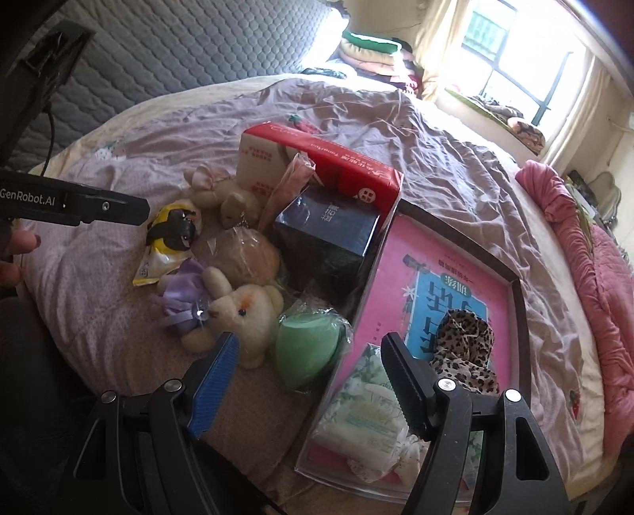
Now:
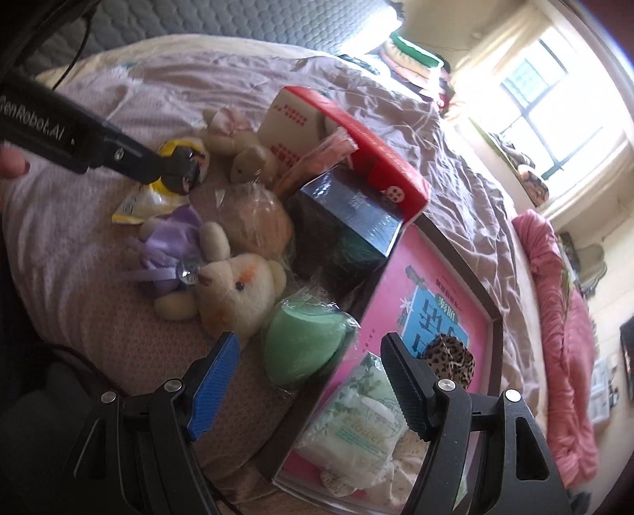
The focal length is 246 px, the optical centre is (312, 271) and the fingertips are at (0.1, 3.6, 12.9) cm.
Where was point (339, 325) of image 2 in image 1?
[329, 326]
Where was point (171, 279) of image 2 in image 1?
[189, 320]
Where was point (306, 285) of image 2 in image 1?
[300, 298]
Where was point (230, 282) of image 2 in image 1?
[233, 311]
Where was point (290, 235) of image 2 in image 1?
[279, 260]
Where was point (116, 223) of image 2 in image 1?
[137, 286]
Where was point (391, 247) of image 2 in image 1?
[368, 246]
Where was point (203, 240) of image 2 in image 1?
[207, 283]
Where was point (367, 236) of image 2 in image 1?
[343, 243]
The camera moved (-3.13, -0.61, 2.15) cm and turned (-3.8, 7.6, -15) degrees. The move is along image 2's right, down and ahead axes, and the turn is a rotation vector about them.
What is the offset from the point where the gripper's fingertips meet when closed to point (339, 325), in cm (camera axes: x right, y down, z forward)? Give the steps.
Same point in image 1: (329, 326)
Lens distortion: small
With the camera's turn undone = (329, 326) rotated by (3.8, -7.6, 15) degrees = (284, 308)
Parallax in x = 284 - 339 = -55 px
Pixels from centre = 284 - 312 = -28 px
Depth = (focal length × move right - pixels from centre × move ahead) / parallax = (246 × (-3.13) - (-28) × 2.15) / (-55) = (-769.98 - (-60.2)) / (-55) = -709.78 / (-55) = 12.9 cm
Right of the camera = (x - centre x) × depth / focal length = (339 - 312) × 12.9 / 246 = 1.4 cm
Down from the camera = (y - centre y) × depth / focal length = (325 - 271) × 12.9 / 246 = 2.8 cm
From the fingertips = (right, down, depth) - fingertips = (1.4, 2.8, 12.9) - (0.1, 3.6, 12.9) = (1.3, -0.8, 0.0) cm
Would the fingertips close on that exact spot? yes
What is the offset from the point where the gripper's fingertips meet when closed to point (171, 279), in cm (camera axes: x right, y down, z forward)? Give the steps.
Same point in image 1: (189, 320)
Lens distortion: large, but it mostly cancels out here
With the camera's turn undone = (189, 320) rotated by (3.8, -7.6, 15) degrees = (139, 266)
Parallax in x = 139 - 171 = -32 px
Pixels from centre = 139 - 312 = -173 px
Depth = (focal length × move right - pixels from centre × move ahead) / parallax = (246 × (-3.13) - (-173) × 2.15) / (-32) = (-769.98 - (-371.95)) / (-32) = -398.03 / (-32) = 12.4 cm
Right of the camera ≈ -8.1 cm
Down from the camera ≈ 0.5 cm
From the fingertips = (right, down, depth) - fingertips = (-8.1, 0.5, 12.4) - (0.1, 3.6, 12.9) = (-8.2, -3.1, -0.5) cm
Would the fingertips close on that exact spot? no
